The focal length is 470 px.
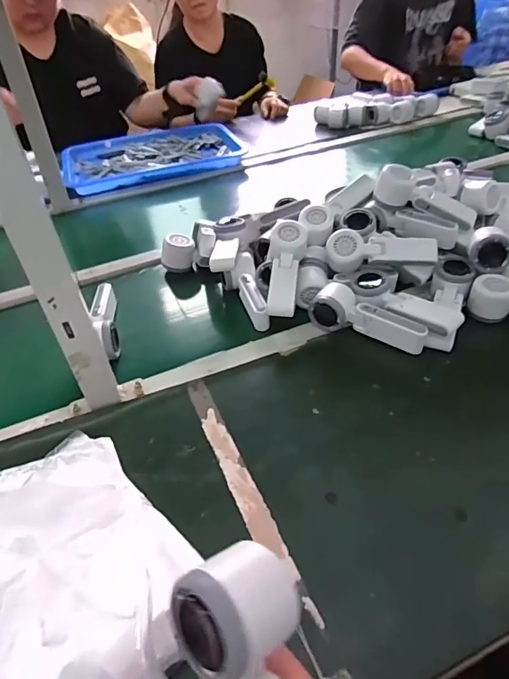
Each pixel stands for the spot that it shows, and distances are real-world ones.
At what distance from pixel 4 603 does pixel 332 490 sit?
0.32 metres

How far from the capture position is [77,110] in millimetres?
1498

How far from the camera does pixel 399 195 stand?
756mm

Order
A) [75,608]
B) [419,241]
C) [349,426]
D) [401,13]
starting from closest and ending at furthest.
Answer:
[75,608] → [349,426] → [419,241] → [401,13]

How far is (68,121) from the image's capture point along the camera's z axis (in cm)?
149.5

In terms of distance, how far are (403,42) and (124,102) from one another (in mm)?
1039

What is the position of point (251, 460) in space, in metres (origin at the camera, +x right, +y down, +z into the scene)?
(-0.004, 0.140, 0.542)

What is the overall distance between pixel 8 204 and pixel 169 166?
38.5 centimetres

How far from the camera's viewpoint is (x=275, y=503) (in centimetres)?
49.7

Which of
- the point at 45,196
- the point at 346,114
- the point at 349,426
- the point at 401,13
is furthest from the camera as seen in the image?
the point at 401,13

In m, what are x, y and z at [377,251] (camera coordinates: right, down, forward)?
(0.189, -0.135, 0.713)

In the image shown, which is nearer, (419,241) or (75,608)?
(75,608)

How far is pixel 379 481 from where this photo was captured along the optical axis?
1.638 ft

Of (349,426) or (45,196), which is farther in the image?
(45,196)

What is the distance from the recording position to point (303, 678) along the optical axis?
0.28m

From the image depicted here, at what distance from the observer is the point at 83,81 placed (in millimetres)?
1469

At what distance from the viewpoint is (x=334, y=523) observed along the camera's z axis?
47.3cm

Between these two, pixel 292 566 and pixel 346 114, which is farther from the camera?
pixel 346 114

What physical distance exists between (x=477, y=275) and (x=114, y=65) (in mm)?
1369

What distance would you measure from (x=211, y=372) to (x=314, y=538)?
0.27 metres

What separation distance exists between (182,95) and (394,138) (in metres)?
0.63

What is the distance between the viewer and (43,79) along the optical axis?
143.2cm

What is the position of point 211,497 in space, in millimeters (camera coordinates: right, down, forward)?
(-47, 172, 509)
